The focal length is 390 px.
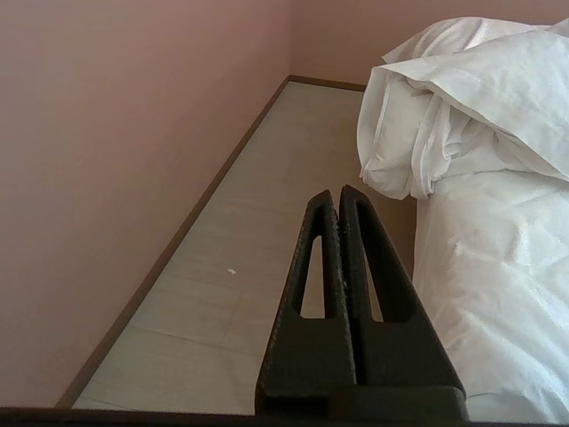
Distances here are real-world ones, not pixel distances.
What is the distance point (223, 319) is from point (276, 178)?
2.311 ft

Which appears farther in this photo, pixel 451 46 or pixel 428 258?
pixel 451 46

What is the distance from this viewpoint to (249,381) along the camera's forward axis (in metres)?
0.948

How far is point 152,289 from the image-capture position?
3.789ft

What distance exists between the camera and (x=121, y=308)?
3.415ft

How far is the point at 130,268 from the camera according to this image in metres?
1.048

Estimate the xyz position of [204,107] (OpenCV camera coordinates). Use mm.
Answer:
(-273, -360, 1333)

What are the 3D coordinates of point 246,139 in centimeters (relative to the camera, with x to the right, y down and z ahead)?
(-17.8, -34.4, 182.4)

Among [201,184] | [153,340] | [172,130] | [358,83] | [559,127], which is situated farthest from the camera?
[358,83]

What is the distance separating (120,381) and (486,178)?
927 millimetres

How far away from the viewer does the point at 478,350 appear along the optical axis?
42.7cm

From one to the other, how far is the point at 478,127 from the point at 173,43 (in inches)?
32.19

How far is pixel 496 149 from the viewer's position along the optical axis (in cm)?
64.9

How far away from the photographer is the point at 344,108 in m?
2.174

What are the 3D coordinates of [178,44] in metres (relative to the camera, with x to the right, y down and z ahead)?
(-0.294, -0.469, 1.092)

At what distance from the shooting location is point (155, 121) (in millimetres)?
1046

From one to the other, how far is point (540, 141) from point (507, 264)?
0.235 m

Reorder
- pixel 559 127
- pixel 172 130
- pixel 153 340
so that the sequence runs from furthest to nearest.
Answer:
pixel 172 130, pixel 153 340, pixel 559 127

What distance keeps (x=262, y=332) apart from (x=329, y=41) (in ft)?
6.294

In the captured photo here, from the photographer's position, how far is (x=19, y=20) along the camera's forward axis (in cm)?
61.1

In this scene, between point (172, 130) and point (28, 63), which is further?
point (172, 130)

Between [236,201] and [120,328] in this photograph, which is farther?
[236,201]

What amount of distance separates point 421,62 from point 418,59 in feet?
0.056
